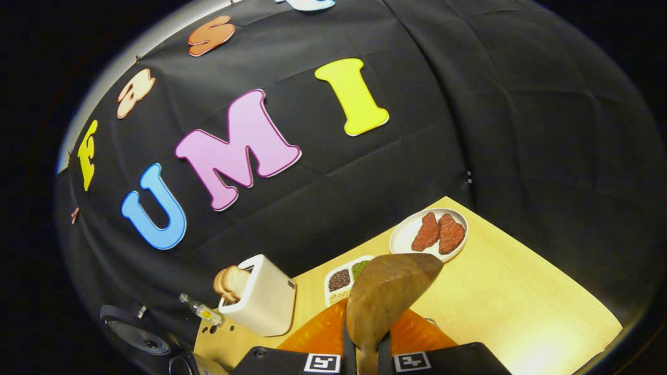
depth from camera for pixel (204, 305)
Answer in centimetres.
52.0 cm.
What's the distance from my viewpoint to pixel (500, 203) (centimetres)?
68.9 cm.
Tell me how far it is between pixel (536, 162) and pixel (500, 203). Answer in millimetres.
296 mm.
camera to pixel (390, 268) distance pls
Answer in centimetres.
8.0 cm.
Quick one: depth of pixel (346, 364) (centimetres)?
5.5 cm.
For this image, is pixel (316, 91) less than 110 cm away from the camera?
Yes.
